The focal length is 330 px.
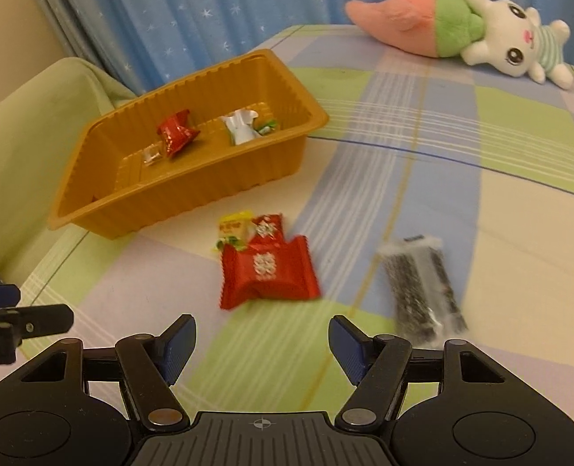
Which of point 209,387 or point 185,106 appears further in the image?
point 185,106

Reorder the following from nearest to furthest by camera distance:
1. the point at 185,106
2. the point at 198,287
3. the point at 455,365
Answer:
1. the point at 455,365
2. the point at 198,287
3. the point at 185,106

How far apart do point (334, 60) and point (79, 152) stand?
0.398 m

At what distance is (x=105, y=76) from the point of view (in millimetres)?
1033

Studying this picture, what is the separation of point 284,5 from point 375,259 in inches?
28.92

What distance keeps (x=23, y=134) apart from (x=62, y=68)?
0.988 feet

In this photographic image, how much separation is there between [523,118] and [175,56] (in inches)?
41.41

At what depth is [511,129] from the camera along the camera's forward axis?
298 millimetres

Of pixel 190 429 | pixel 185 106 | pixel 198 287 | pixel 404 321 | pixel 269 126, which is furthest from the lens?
pixel 185 106

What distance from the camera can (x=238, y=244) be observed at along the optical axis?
262 millimetres

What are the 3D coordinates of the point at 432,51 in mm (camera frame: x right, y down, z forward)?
(221, -269, 404)

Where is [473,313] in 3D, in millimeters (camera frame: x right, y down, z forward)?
(127, 53, 193)

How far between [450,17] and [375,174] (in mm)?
292

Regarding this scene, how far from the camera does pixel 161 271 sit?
0.270 meters

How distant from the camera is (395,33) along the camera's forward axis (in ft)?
1.383

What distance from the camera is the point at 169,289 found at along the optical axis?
10.11 inches

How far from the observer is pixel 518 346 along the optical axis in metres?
0.169

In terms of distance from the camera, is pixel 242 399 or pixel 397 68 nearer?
pixel 242 399

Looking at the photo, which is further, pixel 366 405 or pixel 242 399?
pixel 242 399

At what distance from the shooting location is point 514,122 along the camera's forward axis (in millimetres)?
305

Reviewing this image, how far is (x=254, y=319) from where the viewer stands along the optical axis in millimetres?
227

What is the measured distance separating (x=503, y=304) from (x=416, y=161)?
6.24 inches

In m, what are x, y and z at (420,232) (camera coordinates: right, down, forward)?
(0.104, -0.001, 0.244)
